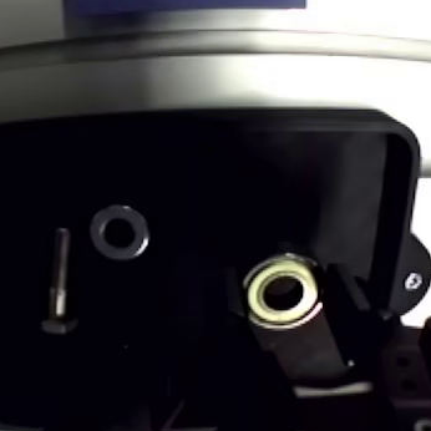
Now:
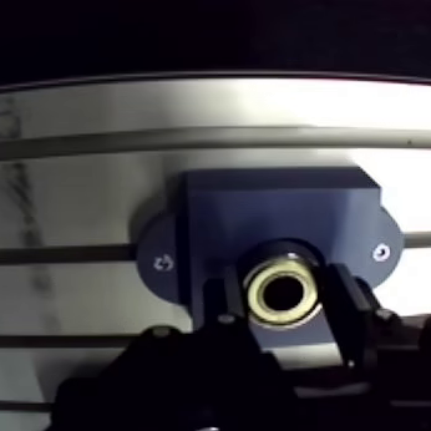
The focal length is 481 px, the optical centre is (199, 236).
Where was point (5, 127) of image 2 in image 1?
out of view
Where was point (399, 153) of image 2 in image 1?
out of view
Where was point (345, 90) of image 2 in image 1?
out of view
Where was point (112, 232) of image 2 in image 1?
out of view
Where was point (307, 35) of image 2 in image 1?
out of view
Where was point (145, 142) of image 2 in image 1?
out of view
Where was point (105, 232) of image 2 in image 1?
out of view
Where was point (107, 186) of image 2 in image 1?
out of view
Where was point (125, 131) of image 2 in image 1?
out of view
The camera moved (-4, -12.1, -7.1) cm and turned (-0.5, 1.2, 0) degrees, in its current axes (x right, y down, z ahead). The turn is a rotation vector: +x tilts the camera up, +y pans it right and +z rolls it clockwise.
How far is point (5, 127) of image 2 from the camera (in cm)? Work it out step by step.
Same point in image 1: out of view, so can't triangulate
Depth by eye: about 18.0 cm
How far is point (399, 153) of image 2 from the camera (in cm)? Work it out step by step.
Same point in image 1: out of view, so can't triangulate
Depth by eye: about 19.4 cm
